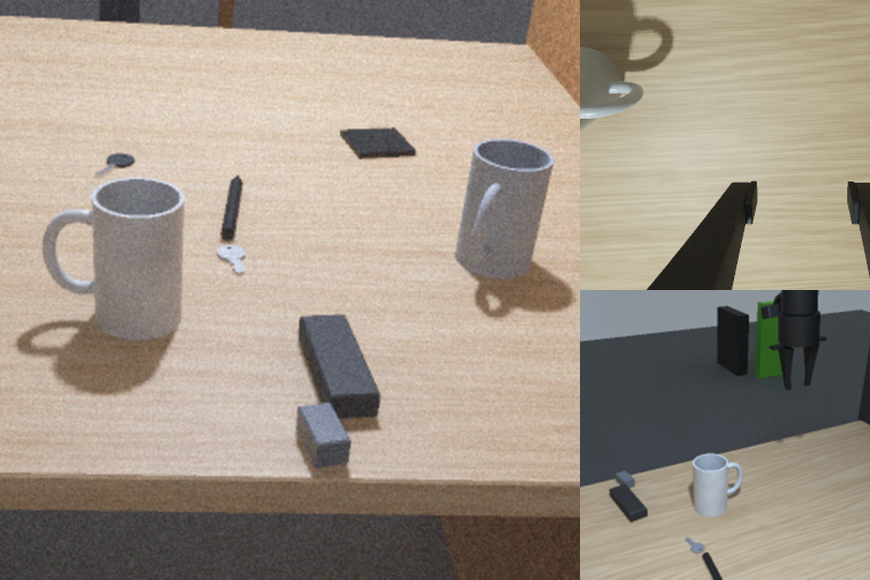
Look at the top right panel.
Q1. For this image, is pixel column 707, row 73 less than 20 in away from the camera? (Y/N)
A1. Y

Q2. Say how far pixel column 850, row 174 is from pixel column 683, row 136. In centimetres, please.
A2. 17.5 cm

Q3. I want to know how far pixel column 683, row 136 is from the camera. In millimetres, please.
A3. 376 mm

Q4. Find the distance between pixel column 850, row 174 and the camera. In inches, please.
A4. 14.5 in

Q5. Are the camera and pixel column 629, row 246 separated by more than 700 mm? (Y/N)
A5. N

